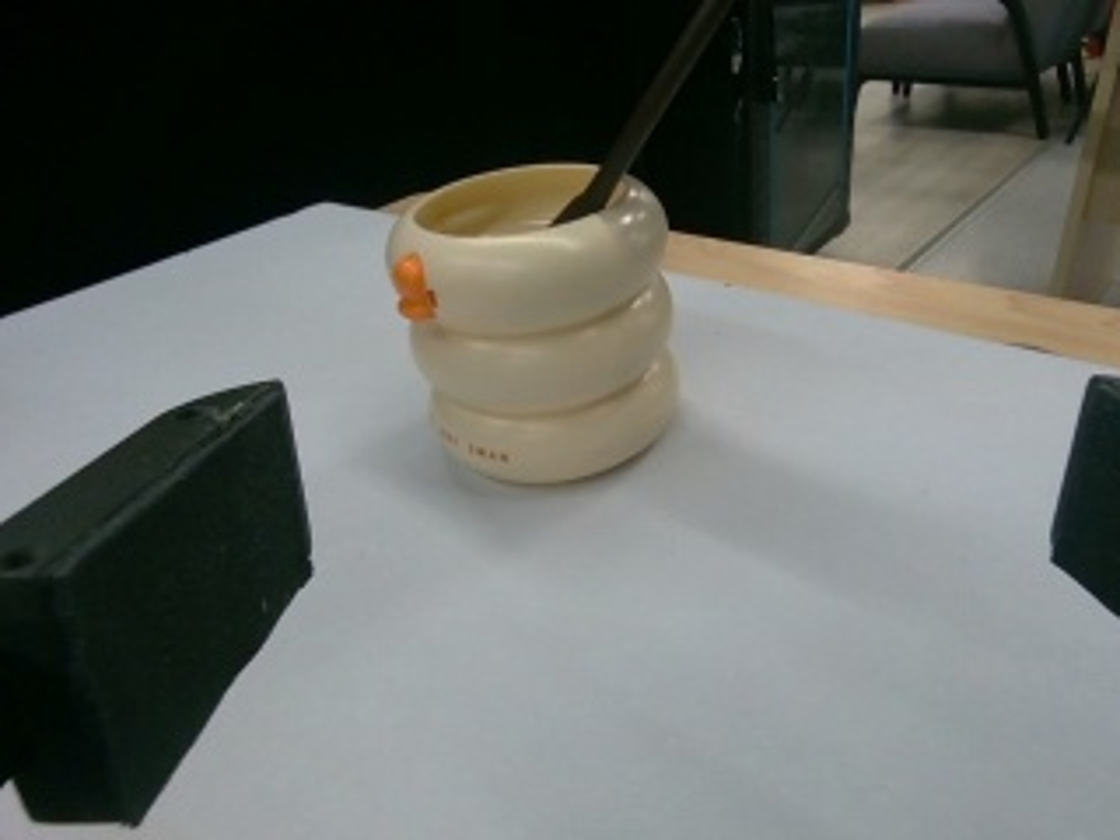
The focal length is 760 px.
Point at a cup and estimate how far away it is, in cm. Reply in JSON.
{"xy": [533, 320], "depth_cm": 25.2}
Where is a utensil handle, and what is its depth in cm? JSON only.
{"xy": [656, 106], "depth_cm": 23.9}
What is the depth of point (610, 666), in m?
0.222
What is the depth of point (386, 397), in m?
0.367
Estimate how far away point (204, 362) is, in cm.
41.8
